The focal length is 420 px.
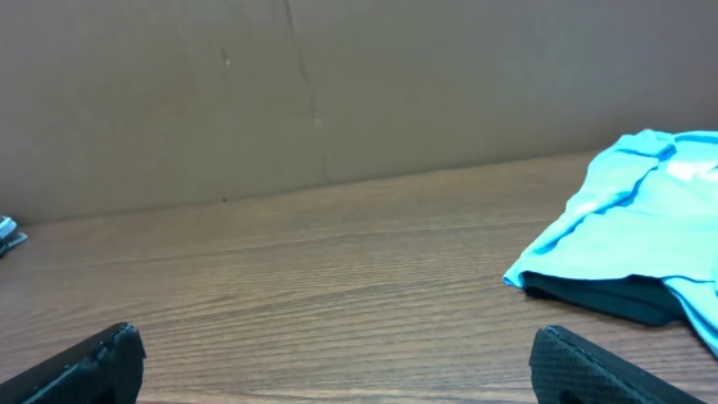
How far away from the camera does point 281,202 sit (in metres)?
0.63

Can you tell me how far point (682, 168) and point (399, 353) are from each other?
368 millimetres

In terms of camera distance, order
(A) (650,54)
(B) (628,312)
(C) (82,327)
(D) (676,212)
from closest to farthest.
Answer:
1. (B) (628,312)
2. (D) (676,212)
3. (C) (82,327)
4. (A) (650,54)

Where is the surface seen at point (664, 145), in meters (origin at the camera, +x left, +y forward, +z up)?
(-0.359, 0.504, 0.067)

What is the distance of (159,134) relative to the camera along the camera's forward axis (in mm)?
620

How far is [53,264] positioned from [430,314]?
0.55 meters

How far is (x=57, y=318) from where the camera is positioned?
456 millimetres

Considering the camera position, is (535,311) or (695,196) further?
(695,196)

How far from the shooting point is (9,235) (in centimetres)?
65.7

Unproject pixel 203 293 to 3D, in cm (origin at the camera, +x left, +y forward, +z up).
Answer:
(17.3, 45.2, -10.1)

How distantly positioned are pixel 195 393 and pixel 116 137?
46.6cm

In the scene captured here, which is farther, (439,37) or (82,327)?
(439,37)

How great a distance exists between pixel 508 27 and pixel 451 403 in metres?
0.44

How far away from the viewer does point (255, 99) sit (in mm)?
581

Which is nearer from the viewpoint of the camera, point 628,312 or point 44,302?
point 628,312

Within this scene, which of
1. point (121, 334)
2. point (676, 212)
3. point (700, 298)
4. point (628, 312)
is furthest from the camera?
point (676, 212)

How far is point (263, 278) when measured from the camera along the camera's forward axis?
0.46 meters

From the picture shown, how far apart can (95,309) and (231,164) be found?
0.28m

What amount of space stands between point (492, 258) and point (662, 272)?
136mm

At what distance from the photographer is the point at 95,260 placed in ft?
1.87

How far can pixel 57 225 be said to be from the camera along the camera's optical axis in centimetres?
72.5

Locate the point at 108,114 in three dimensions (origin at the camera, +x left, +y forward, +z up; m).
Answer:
(0.383, 0.608, 0.133)

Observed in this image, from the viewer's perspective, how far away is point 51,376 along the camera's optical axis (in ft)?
0.21
